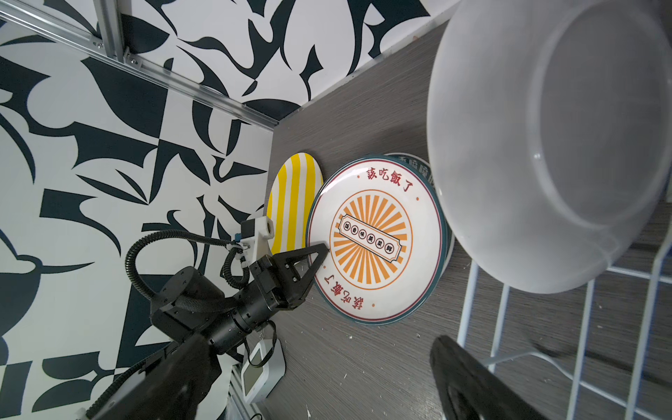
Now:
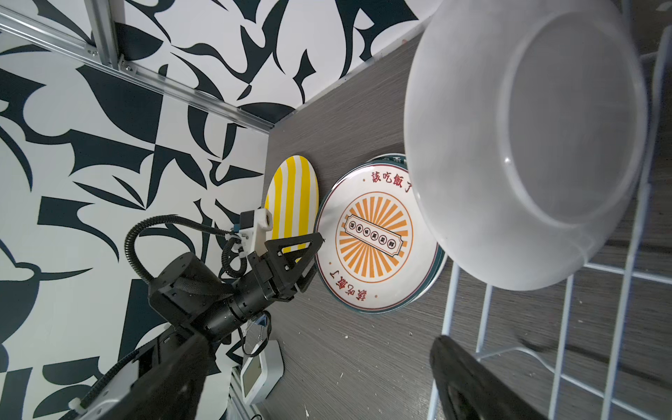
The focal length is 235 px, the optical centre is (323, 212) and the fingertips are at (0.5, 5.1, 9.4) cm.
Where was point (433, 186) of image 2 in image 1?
[455, 184]
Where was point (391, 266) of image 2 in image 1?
[389, 272]
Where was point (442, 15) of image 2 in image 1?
[464, 9]
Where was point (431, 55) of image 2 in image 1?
[455, 49]
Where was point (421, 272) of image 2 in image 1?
[420, 280]
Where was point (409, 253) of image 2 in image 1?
[408, 259]
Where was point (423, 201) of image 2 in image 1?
[445, 199]
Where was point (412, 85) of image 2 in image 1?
[435, 80]
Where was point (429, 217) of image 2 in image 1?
[451, 215]
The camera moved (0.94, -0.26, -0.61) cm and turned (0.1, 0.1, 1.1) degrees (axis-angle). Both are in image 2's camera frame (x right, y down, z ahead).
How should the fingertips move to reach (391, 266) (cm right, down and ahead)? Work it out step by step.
Same point in image 1: (389, 272)
Lens distortion: small
With the camera's turn undone = (389, 272) rotated by (-0.1, -0.1, -1.1) degrees = (390, 271)
Disparity in y = 271 − 266 = 5 px, too small to triangulate
Estimated depth ≈ 32.2 cm
Right of the camera ≈ 9.2 cm
Down from the camera ≈ 6.9 cm
From the fingertips = (right, down, depth) − fingertips = (9.2, 6.9, 32.2) − (0.5, 5.1, 9.4) = (8.7, 1.8, 22.8) cm
Is that point where the fingertips would close? no
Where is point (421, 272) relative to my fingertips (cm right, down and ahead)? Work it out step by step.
Same point in image 1: (420, 280)
Lens distortion: small
With the camera's turn undone = (420, 280) rotated by (-0.1, -0.1, -1.1) degrees = (421, 279)
Disparity in y = 279 − 272 = 7 px, too small to triangulate
Estimated depth ≈ 28.0 cm
Right of the camera ≈ 11.6 cm
Down from the camera ≈ 6.7 cm
From the fingertips = (right, down, depth) − fingertips = (11.6, 6.7, 28.0) − (0.5, 5.1, 9.4) = (11.1, 1.6, 18.6) cm
Is that point where the fingertips would close? no
